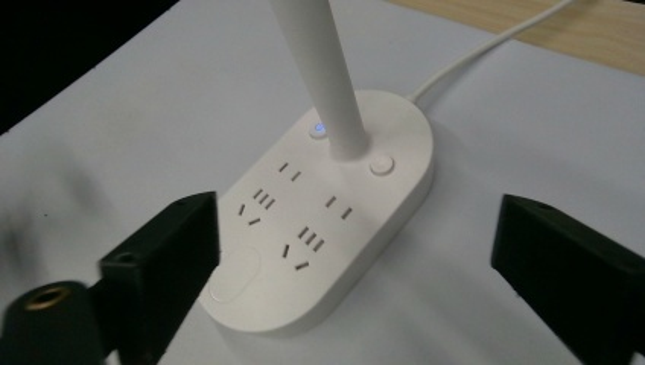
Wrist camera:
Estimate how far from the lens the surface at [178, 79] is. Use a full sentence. The surface at [178, 79] is at a depth of 36.1 centimetres.
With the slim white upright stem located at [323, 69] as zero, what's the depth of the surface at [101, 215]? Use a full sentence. Seen from the camera, the surface at [101, 215] lies further off than the slim white upright stem located at [323, 69] by about 14.5 centimetres.
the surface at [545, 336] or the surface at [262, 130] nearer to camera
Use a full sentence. Comparing the surface at [545, 336] and the surface at [262, 130], the smaller distance from the camera belongs to the surface at [545, 336].
